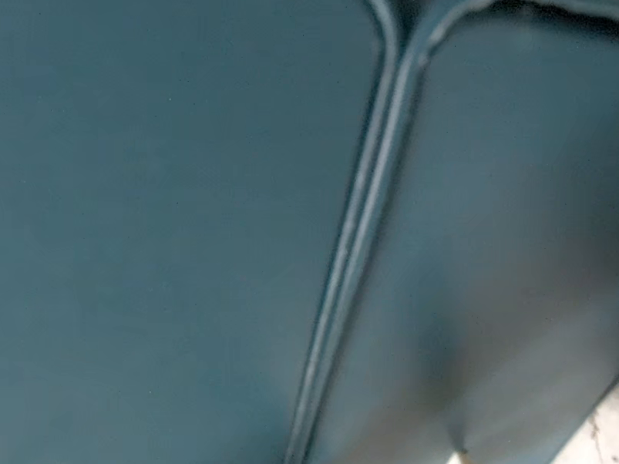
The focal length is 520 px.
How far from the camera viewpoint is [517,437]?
10.7 centimetres

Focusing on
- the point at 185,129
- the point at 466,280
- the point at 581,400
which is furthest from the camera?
the point at 581,400

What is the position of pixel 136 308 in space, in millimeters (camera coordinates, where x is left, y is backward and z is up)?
(16, -55, -7)

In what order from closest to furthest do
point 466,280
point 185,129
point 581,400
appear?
point 185,129, point 466,280, point 581,400

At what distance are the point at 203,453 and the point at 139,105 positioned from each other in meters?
0.05

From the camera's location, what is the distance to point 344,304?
0.205 ft

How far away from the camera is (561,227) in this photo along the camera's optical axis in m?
0.06

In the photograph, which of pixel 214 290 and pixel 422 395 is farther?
pixel 422 395

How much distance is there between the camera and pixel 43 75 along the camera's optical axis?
0.129 ft

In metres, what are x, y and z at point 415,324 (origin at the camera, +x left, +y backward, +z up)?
(-0.015, -0.069, -0.012)

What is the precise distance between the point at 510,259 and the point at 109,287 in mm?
46

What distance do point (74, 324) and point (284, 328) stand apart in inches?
0.81

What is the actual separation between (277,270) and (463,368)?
0.135ft

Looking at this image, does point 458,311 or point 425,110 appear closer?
point 425,110

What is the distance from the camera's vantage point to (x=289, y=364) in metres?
0.07

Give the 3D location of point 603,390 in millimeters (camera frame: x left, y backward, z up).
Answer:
(-66, -105, -33)

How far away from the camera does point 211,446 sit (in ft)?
0.25

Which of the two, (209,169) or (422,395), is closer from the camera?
(209,169)

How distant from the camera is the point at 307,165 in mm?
48

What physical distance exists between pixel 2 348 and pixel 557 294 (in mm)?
68

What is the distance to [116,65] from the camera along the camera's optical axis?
0.130ft

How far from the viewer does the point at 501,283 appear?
68 mm
